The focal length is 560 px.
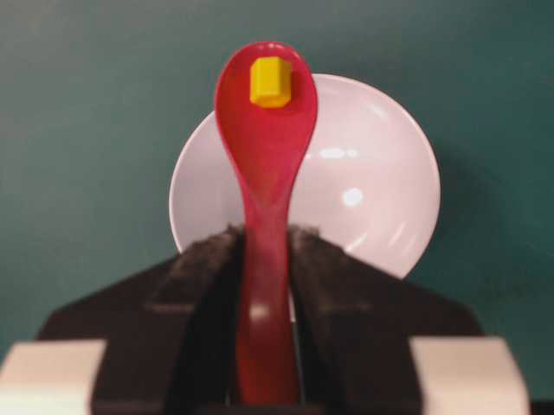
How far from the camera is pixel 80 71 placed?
0.46 meters

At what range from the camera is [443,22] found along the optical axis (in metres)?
0.43

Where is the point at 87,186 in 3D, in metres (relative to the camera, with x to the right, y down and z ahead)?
(-0.137, -0.022, 0.416)

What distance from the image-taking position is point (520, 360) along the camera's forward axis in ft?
1.07

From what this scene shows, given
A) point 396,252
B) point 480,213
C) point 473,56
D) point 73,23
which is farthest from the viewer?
point 73,23

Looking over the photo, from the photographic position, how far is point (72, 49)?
47.3 centimetres

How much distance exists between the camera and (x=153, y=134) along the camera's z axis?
42.5cm

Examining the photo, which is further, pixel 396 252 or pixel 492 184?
pixel 492 184

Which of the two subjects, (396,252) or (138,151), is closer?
(396,252)

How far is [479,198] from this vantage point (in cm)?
36.8

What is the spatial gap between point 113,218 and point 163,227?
0.127 ft

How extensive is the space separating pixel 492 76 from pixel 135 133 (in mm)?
265

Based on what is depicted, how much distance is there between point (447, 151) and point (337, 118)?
82 millimetres

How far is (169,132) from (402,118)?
18.2 cm

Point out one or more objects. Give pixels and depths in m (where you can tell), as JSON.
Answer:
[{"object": "spoon", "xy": [266, 156]}, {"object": "bowl", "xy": [372, 181], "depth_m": 0.364}, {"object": "block", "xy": [270, 84]}]

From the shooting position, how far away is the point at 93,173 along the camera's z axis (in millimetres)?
420

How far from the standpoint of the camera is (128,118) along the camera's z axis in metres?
0.43

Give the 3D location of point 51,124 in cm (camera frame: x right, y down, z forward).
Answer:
(-17.5, -7.2, 44.4)
